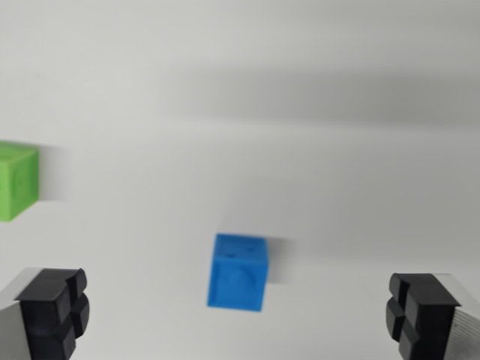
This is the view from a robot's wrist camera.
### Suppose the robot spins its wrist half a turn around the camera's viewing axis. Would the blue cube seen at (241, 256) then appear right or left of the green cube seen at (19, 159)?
left

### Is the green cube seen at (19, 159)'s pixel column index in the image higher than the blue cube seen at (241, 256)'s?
no

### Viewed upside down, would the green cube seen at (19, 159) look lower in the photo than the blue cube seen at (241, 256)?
yes

